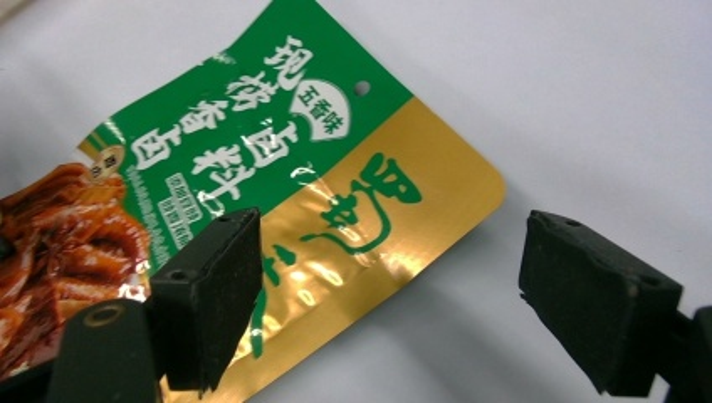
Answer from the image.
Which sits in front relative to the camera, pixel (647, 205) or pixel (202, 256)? pixel (202, 256)
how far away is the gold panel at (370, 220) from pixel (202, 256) 83mm
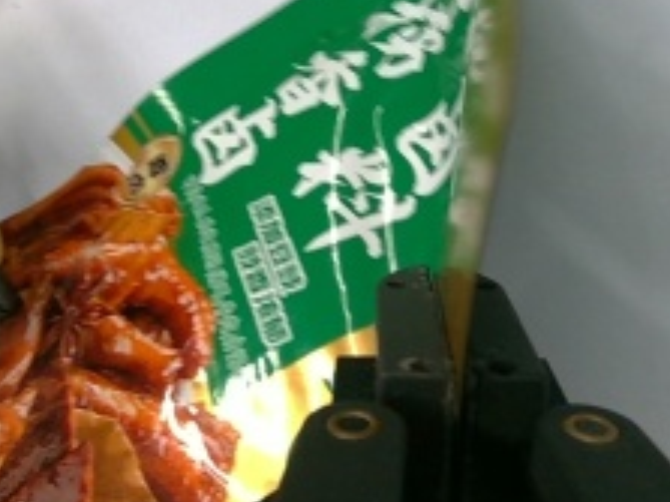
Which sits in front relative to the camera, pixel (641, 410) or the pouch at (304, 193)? pixel (641, 410)
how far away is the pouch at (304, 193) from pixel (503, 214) 47mm
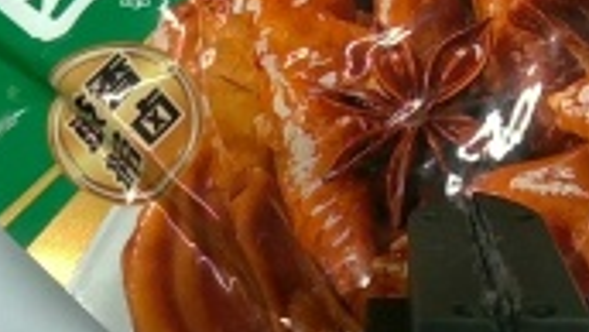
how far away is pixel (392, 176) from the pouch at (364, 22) 26mm
